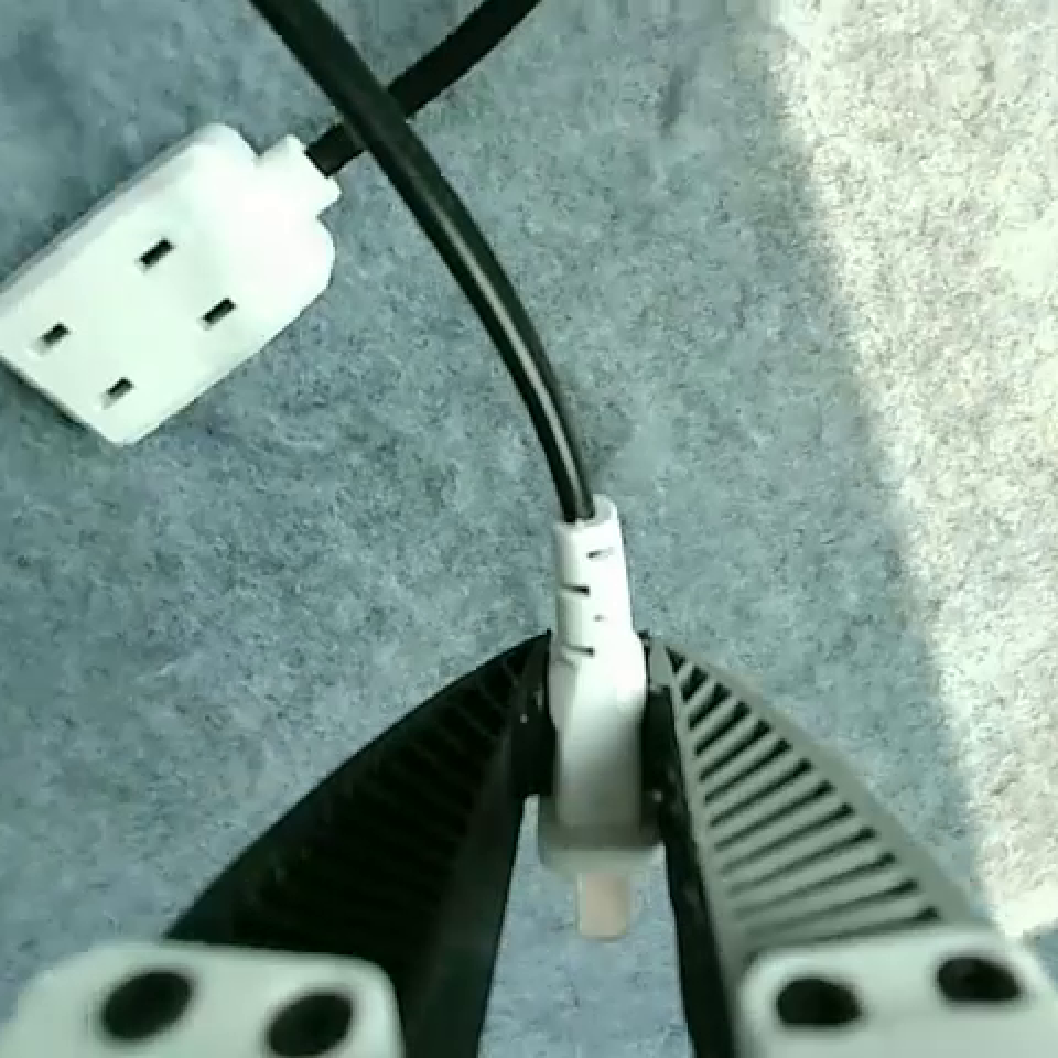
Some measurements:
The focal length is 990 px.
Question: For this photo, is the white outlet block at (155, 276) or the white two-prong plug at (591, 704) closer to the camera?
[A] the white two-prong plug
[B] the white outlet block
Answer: [A]

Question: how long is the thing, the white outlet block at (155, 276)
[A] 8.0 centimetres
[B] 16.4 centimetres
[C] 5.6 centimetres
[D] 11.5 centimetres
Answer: [C]

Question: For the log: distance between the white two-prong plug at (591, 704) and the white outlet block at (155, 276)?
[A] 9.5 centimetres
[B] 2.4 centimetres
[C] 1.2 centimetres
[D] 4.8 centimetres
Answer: [A]

